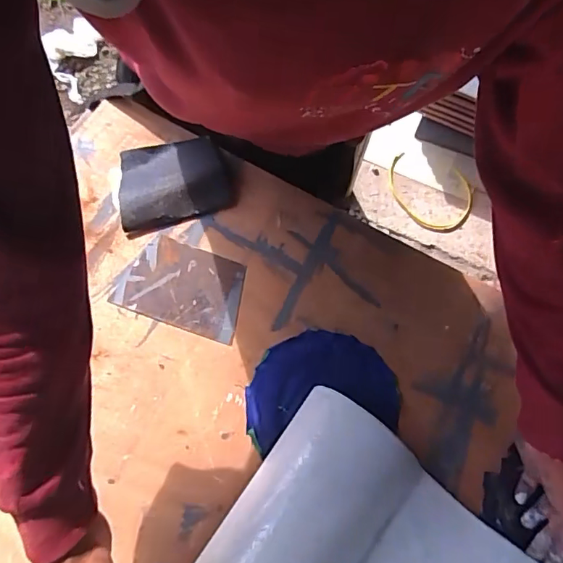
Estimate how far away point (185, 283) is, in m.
0.58
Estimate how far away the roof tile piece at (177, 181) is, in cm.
61.7
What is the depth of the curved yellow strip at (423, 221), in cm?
152.9
